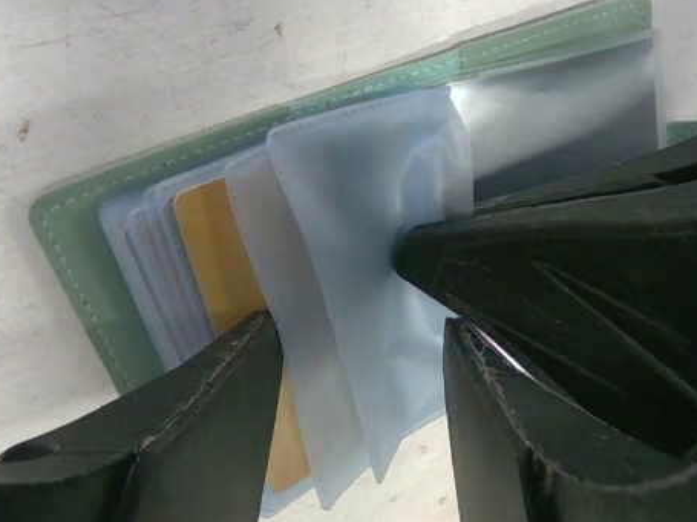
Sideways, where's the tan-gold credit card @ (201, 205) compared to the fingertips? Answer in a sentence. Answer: The off-center distance of the tan-gold credit card @ (201, 205) from the gripper centerline is 3.3 cm to the left.
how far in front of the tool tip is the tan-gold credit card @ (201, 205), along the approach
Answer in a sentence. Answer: Only counting the approach direction, the tan-gold credit card @ (201, 205) is forward of the fingertip plane by 1.4 cm.
